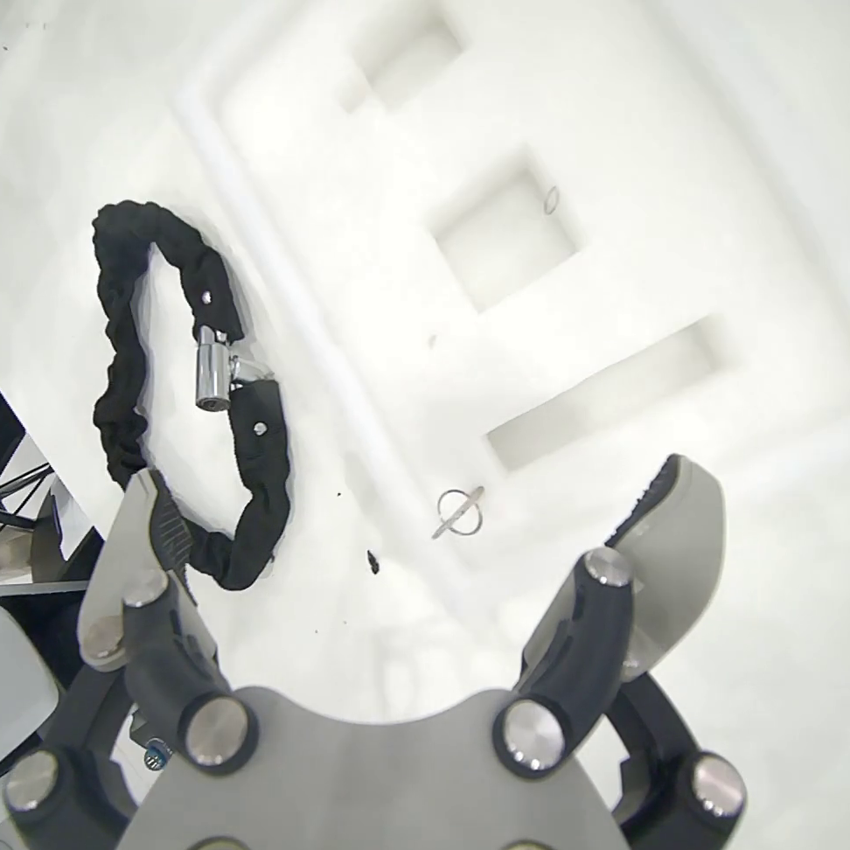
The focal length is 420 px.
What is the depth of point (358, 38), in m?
0.176
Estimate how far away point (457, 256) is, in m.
0.181
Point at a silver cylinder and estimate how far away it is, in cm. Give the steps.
Location: (215, 373)
Endpoints: (212, 412), (215, 331)
Apparent span = √((215 - 212)² + (412 - 331)²) = 81 px
True span ≈ 4.8 cm
Distance from the camera = focal length × true span / apparent span = 420 × 4.8 / 81 = 24.9 cm
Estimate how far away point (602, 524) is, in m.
0.180
